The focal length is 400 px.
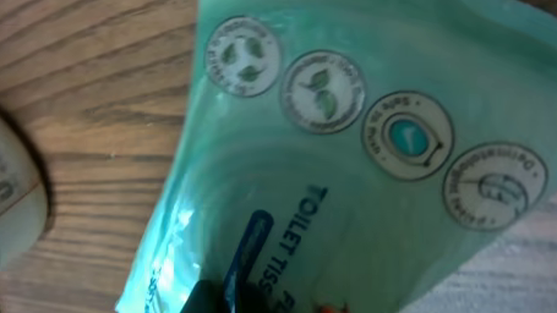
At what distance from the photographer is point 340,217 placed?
0.077m

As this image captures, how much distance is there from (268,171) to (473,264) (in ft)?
0.193

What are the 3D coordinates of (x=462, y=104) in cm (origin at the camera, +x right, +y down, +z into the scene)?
(3.0, -0.9, 6.9)

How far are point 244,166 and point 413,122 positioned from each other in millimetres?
32

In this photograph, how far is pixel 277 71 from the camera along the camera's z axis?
0.246 ft

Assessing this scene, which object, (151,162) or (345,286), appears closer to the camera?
(345,286)

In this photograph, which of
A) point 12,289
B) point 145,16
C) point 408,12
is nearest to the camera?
point 408,12

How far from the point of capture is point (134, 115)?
112mm

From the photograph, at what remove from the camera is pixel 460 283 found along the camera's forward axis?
0.104 metres

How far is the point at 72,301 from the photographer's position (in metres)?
0.161

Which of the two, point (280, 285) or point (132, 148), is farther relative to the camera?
point (132, 148)

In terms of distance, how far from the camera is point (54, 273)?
0.157m

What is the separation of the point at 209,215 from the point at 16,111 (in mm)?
90

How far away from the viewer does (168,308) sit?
0.299 feet

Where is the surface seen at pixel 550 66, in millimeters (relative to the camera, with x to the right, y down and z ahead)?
(44, -15, 69)

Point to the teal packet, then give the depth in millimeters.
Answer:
(342,208), 77 millimeters

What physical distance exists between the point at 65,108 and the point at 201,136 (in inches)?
2.46

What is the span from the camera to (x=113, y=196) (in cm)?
12.8
